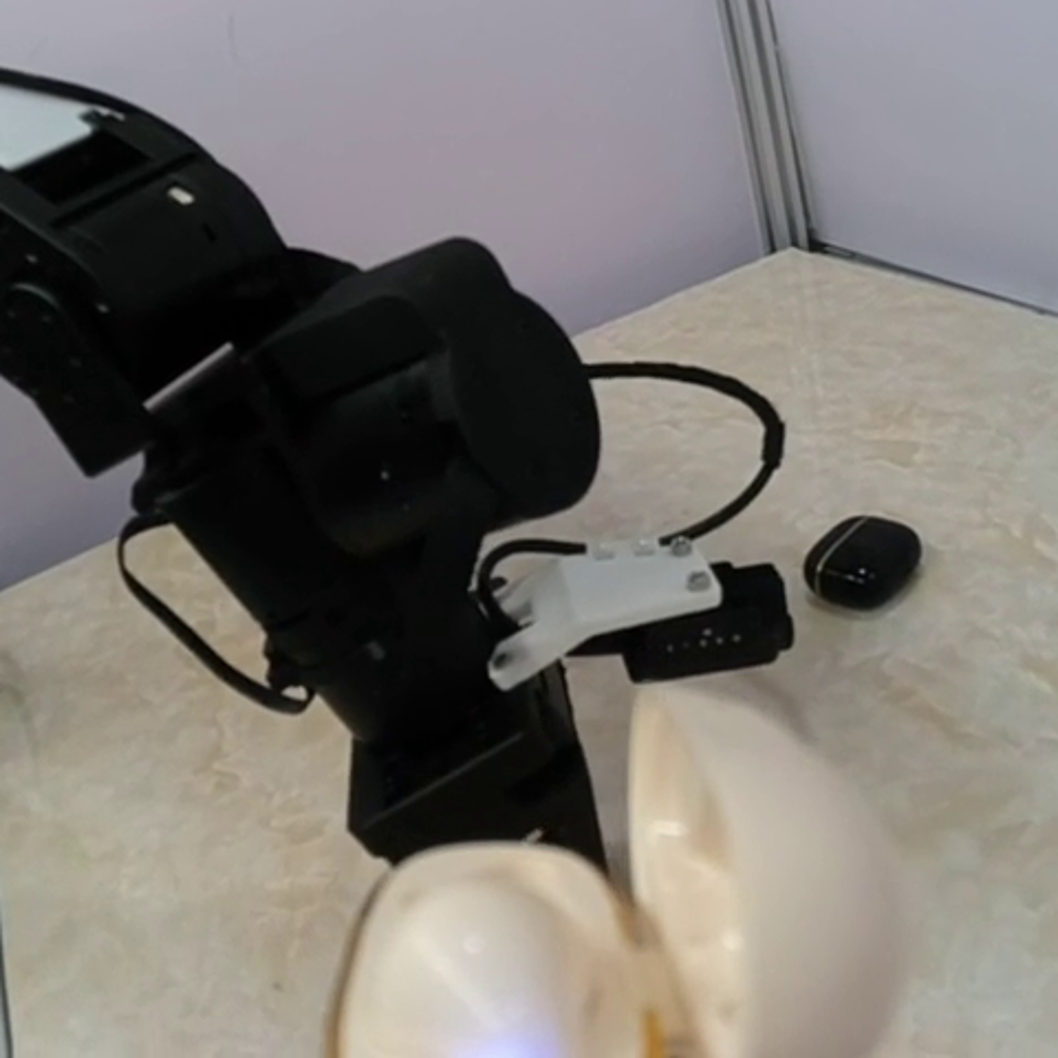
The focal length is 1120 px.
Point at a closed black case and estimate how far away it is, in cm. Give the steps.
Pixel: (865, 556)
Edges: (812, 549), (914, 577)
Apparent size = √((914 - 812)² + (577 - 549)²) = 106 px
Real size ≈ 4.8 cm
Distance from the camera = focal length · real size / apparent size = 1120 · 4.8 / 106 = 50.7 cm
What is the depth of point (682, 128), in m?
0.909
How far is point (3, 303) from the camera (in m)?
0.277
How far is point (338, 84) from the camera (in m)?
0.782
